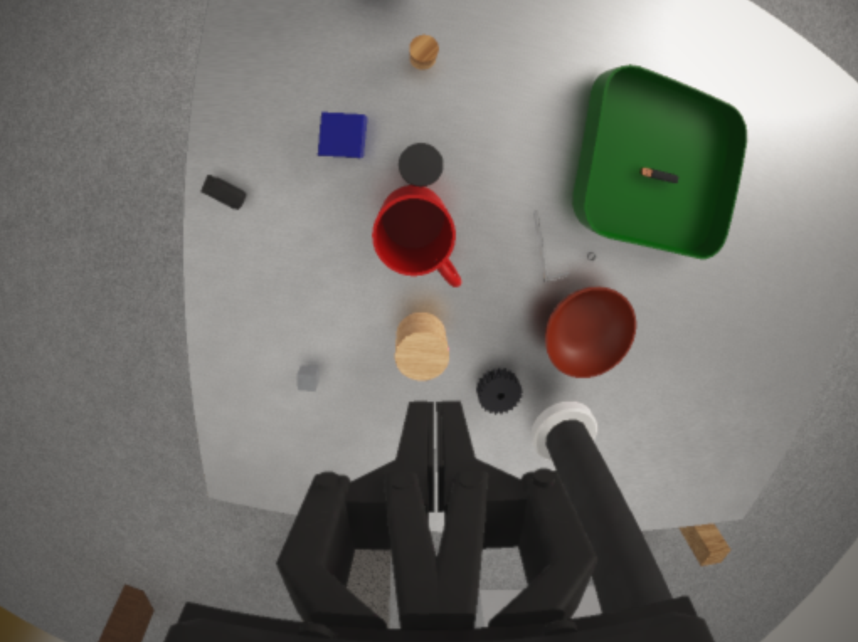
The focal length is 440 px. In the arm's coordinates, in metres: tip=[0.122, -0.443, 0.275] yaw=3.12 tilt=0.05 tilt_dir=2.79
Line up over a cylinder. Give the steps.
Cylinder: pixel (421, 165)
Spot straight below the gripper: (416, 217)
Offset right in the image ~ 0.005 m
Offset up in the image ~ 0.056 m
Image right, in the arm's axes = (cos(yaw), sin(yaw)) = (cos(3.12), sin(3.12)) = (-1.000, 0.022)
Image up, in the arm's axes = (-sin(yaw), cos(yaw)) = (-0.022, -1.000)
Move = offset right * image right + offset up * image up = 0.005 * (-1.000, 0.022) + 0.056 * (-0.022, -1.000) = (-0.006, -0.056) m
Target = tip + move = (0.122, -0.443) + (-0.006, -0.056) = (0.116, -0.499) m
Distance to move = sqrt((-0.006)**2 + (-0.056)**2) = 0.056 m
Already lined up (within 0.02 m)? 0.056 >= 0.02, so no
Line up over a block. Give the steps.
Block: pixel (342, 135)
Spot straight below the gripper: (416, 217)
Offset right in the image ~ -0.068 m
Offset up in the image ~ 0.088 m
Image right, in the arm's axes = (cos(yaw), sin(yaw)) = (cos(3.12), sin(3.12)) = (-1.000, 0.022)
Image up, in the arm's axes = (-sin(yaw), cos(yaw)) = (-0.022, -1.000)
Move = offset right * image right + offset up * image up = -0.068 * (-1.000, 0.022) + 0.088 * (-0.022, -1.000) = (0.066, -0.089) m
Target = tip + move = (0.122, -0.443) + (0.066, -0.089) = (0.188, -0.532) m
Distance to move = sqrt(0.066**2 + (-0.089)**2) = 0.111 m
Already lined up (within 0.02 m)? 0.111 >= 0.02, so no
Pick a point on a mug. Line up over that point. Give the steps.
Mug: pixel (416, 234)
Spot straight below the gripper: (416, 217)
Offset right in the image ~ -0.001 m
Offset up in the image ~ -0.018 m
Image right, in the arm's axes = (cos(yaw), sin(yaw)) = (cos(3.12), sin(3.12)) = (-1.000, 0.022)
Image up, in the arm's axes = (-sin(yaw), cos(yaw)) = (-0.022, -1.000)
Move = offset right * image right + offset up * image up = -0.001 * (-1.000, 0.022) + (-0.018) * (-0.022, -1.000) = (0.001, 0.018) m
Target = tip + move = (0.122, -0.443) + (0.001, 0.018) = (0.123, -0.425) m
Distance to move = sqrt(0.001**2 + 0.018**2) = 0.018 m
Already lined up (within 0.02 m)? 0.018 < 0.02, so yes
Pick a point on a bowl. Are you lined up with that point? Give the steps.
Bowl: pixel (589, 331)
Spot straight below the gripper: (416, 217)
Offset right in the image ~ 0.206 m
Offset up in the image ~ -0.139 m
Image right, in the arm's axes = (cos(yaw), sin(yaw)) = (cos(3.12), sin(3.12)) = (-1.000, 0.022)
Image up, in the arm's axes = (-sin(yaw), cos(yaw)) = (-0.022, -1.000)
Move = offset right * image right + offset up * image up = 0.206 * (-1.000, 0.022) + (-0.139) * (-0.022, -1.000) = (-0.203, 0.144) m
Target = tip + move = (0.122, -0.443) + (-0.203, 0.144) = (-0.081, -0.299) m
Distance to move = sqrt((-0.203)**2 + 0.144**2) = 0.249 m
Lined up (within 0.02 m)? 0.249 >= 0.02, so no
